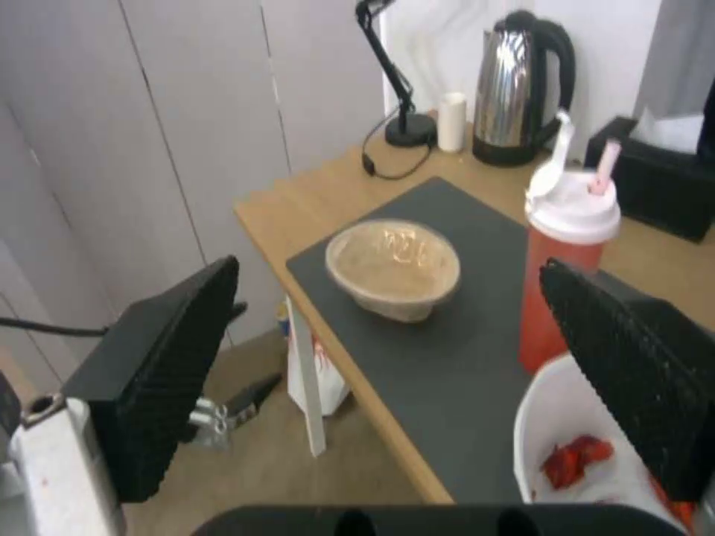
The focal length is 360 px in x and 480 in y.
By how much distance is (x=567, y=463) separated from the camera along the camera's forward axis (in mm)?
364

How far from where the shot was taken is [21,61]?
102.2 cm

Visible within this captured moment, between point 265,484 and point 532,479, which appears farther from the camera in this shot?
point 265,484

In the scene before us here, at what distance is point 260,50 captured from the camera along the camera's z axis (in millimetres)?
1233

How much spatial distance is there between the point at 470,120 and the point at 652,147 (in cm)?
49.0

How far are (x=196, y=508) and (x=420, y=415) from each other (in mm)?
1108

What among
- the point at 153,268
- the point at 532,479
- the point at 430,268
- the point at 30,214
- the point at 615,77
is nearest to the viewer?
the point at 532,479

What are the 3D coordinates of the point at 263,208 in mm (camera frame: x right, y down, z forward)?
(-221, -101, 844)

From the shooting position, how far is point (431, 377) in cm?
48.6

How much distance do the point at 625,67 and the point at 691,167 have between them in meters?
0.21

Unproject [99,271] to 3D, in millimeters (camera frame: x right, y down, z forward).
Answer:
(-967, 15, 1341)

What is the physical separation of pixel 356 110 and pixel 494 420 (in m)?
1.19

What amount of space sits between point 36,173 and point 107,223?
0.723 feet

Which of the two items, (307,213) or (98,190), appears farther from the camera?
(98,190)

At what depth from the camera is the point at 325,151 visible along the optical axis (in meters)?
1.47

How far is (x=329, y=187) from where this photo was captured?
0.87 m

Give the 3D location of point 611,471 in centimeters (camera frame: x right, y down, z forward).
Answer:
(26.8, 16.3, 37.7)

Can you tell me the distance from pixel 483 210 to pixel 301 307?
0.40 metres

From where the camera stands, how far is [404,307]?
487mm

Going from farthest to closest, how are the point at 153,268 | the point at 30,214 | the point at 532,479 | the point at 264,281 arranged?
the point at 264,281 → the point at 153,268 → the point at 30,214 → the point at 532,479

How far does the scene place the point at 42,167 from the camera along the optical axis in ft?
3.75

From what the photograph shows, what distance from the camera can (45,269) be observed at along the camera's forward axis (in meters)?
1.08
